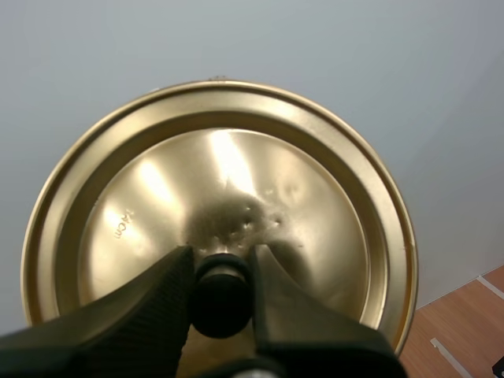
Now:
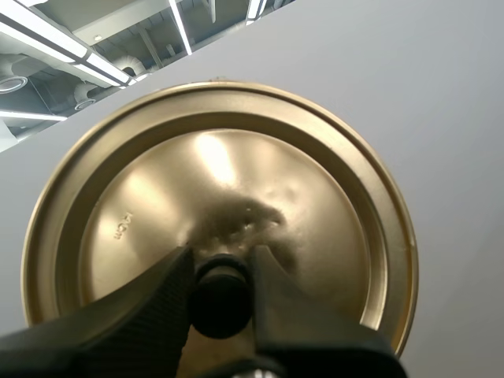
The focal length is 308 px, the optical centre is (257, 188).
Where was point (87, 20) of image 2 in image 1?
out of view
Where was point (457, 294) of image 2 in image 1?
hidden
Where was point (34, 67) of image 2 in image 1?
out of view
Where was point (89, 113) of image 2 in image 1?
out of view
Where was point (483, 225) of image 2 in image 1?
[426, 132]
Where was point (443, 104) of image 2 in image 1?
out of view
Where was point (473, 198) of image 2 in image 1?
[426, 97]
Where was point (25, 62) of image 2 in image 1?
out of view
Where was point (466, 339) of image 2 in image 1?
hidden
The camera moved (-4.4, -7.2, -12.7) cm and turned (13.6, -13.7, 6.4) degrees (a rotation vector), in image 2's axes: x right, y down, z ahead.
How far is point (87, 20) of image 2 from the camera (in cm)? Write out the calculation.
Match in image 1: out of view, so can't triangulate
Depth ≈ 296.1 cm
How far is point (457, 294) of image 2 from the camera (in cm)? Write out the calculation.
Match in image 1: hidden, so can't triangulate
Depth ≈ 49.8 cm
